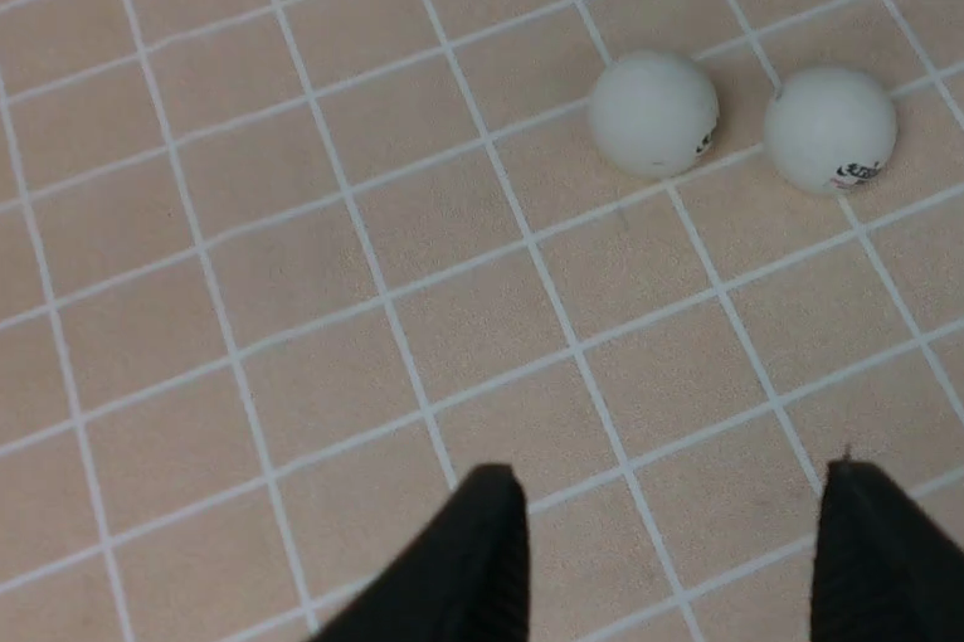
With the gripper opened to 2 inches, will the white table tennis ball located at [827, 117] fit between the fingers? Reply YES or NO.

YES

